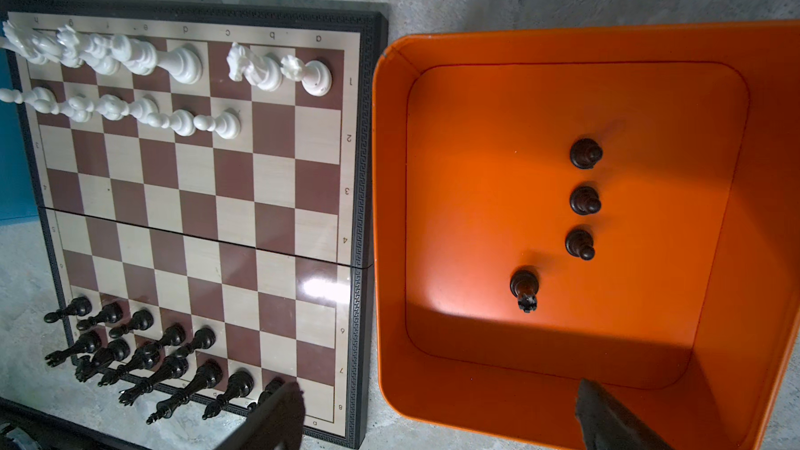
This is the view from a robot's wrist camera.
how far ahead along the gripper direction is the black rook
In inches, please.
Around 3.3 in
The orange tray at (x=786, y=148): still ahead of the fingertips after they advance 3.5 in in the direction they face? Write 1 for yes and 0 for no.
0
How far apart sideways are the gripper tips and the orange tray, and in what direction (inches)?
Right 6.0 in
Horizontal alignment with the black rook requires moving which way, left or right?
Right
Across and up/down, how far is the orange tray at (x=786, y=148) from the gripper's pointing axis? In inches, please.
Right 6.0 in / up 2.3 in
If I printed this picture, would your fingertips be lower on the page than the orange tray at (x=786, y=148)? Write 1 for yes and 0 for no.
1
